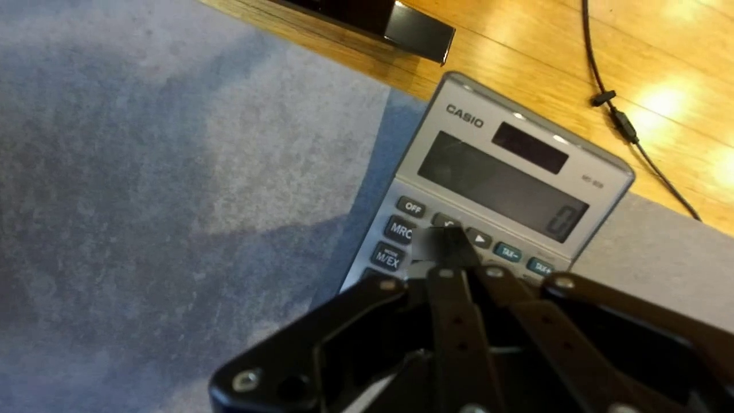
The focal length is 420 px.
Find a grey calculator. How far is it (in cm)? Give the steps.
Pixel: (500, 176)
Edges: (393, 177), (570, 267)
Apparent size = sqrt((570 - 393)^2 + (267 - 177)^2) = 199 px
Actual size ≈ 10.1 cm
Depth = focal length * actual size / apparent size = 420 * 10.1 / 199 = 21.3 cm
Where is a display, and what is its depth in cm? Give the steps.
Pixel: (470, 172)
Edges: (428, 152), (575, 225)
Apparent size = sqrt((575 - 428)^2 + (225 - 152)^2) = 164 px
Actual size ≈ 8.2 cm
Depth = focal length * actual size / apparent size = 420 * 8.2 / 164 = 21.0 cm
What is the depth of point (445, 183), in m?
0.199
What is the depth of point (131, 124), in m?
0.194
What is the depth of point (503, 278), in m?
0.125
